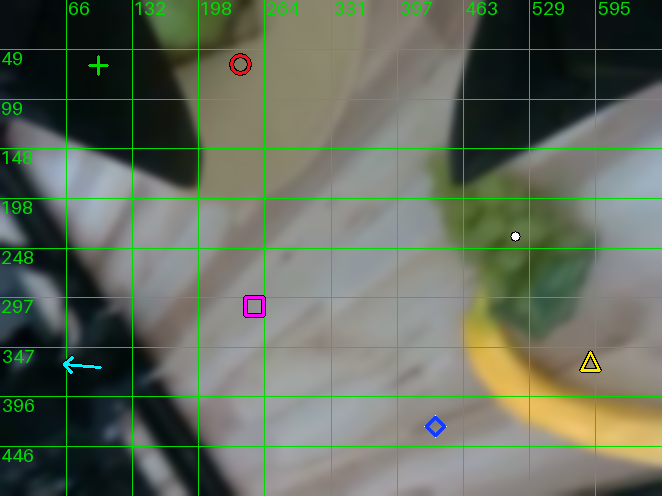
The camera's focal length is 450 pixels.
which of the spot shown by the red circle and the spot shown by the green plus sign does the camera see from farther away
spot shown by the red circle
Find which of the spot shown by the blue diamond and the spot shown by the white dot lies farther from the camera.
spot shown by the blue diamond
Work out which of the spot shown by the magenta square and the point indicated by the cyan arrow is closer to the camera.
spot shown by the magenta square
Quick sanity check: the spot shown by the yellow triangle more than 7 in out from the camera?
Yes.
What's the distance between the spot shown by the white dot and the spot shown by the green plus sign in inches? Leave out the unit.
9.7
